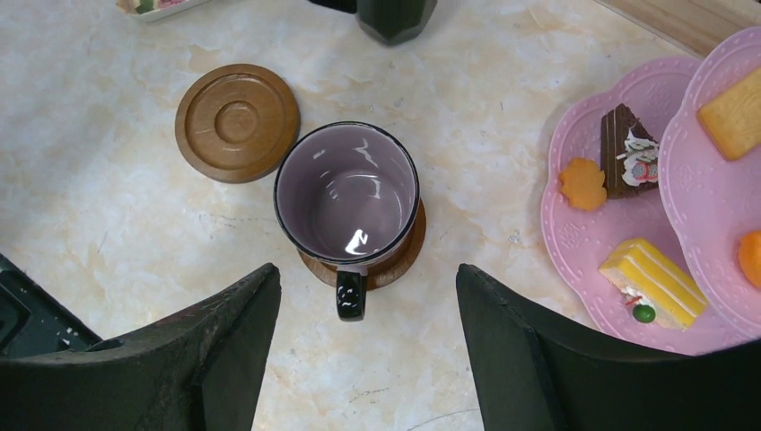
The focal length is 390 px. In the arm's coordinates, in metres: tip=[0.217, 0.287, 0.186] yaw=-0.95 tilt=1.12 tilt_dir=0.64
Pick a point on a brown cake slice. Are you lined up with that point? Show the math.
Brown cake slice: at (630, 145)
Spot straight below the gripper: (381, 296)
Offset right in the picture: about 0.188 m
Offset up in the picture: about 0.109 m
Picture right, in the arm's axes = (cos(yaw), sin(yaw)) = (cos(-0.95), sin(-0.95)) = (0.582, -0.813)
Picture up, in the arm's axes = (-sin(yaw), cos(yaw)) = (0.813, 0.582)
Move = offset right * picture right + offset up * picture up = 0.188 * (0.582, -0.813) + 0.109 * (0.813, 0.582) = (0.198, -0.089) m
Target = tip + move = (0.217, 0.287) + (0.198, -0.089) = (0.415, 0.198) m
Distance to move = sqrt(0.198^2 + (-0.089)^2) = 0.217 m
Lined up (within 0.02 m)? 0.217 >= 0.02, so no
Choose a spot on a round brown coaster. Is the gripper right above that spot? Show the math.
Round brown coaster: at (239, 117)
Spot straight below the gripper: (381, 296)
Offset right in the picture: about -0.127 m
Offset up in the picture: about 0.153 m
Picture right, in the arm's axes = (cos(yaw), sin(yaw)) = (cos(-0.95), sin(-0.95)) = (0.582, -0.813)
Picture up, in the arm's axes = (-sin(yaw), cos(yaw)) = (0.813, 0.582)
Move = offset right * picture right + offset up * picture up = -0.127 * (0.582, -0.813) + 0.153 * (0.813, 0.582) = (0.050, 0.192) m
Target = tip + move = (0.217, 0.287) + (0.050, 0.192) = (0.267, 0.479) m
Distance to move = sqrt(0.050^2 + 0.192^2) = 0.198 m
Lined up (within 0.02 m)? 0.198 >= 0.02, so no
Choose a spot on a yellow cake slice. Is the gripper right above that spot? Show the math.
Yellow cake slice: at (645, 276)
Spot straight below the gripper: (381, 296)
Offset right in the picture: about 0.194 m
Offset up in the picture: about 0.013 m
Picture right, in the arm's axes = (cos(yaw), sin(yaw)) = (cos(-0.95), sin(-0.95)) = (0.582, -0.813)
Picture up, in the arm's axes = (-sin(yaw), cos(yaw)) = (0.813, 0.582)
Move = offset right * picture right + offset up * picture up = 0.194 * (0.582, -0.813) + 0.013 * (0.813, 0.582) = (0.123, -0.150) m
Target = tip + move = (0.217, 0.287) + (0.123, -0.150) = (0.340, 0.137) m
Distance to move = sqrt(0.123^2 + (-0.150)^2) = 0.194 m
Lined up (within 0.02 m)? 0.194 >= 0.02, so no
